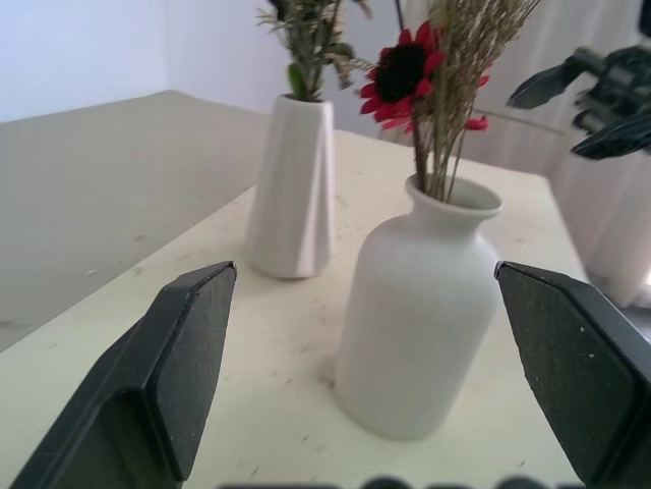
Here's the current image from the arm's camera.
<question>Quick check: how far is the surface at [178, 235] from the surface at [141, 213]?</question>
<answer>Approximately 62 mm.</answer>
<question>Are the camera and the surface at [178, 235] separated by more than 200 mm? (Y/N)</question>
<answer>Y</answer>
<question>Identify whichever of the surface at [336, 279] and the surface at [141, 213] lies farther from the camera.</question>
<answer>The surface at [141, 213] is the more distant one.</answer>
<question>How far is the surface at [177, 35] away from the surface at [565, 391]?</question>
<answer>About 977 mm, straight-line.</answer>
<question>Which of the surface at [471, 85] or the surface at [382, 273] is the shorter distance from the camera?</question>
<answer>Going with the surface at [471, 85].</answer>
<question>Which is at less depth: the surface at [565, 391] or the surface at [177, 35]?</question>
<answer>The surface at [565, 391] is closer to the camera.</answer>
